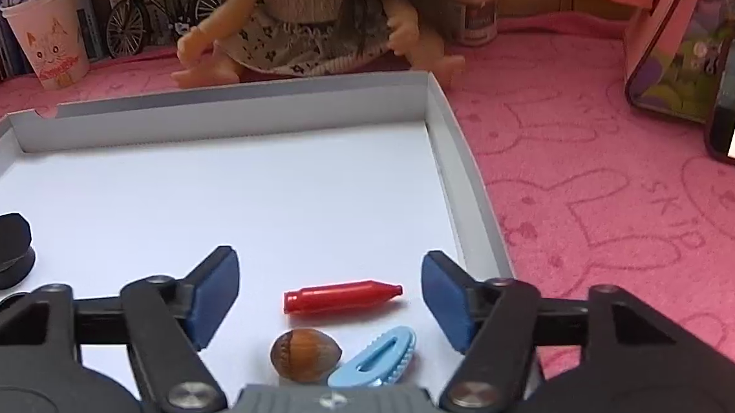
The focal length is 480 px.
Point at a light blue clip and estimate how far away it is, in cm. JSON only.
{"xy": [375, 357], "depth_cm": 15.1}
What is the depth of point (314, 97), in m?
0.286
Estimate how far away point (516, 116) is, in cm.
29.3
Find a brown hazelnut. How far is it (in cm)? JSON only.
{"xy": [305, 353], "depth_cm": 15.0}
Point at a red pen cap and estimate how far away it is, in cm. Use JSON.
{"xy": [340, 296], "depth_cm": 17.6}
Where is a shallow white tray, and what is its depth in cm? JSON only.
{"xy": [463, 169], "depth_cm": 20.7}
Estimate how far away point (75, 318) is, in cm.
7.6
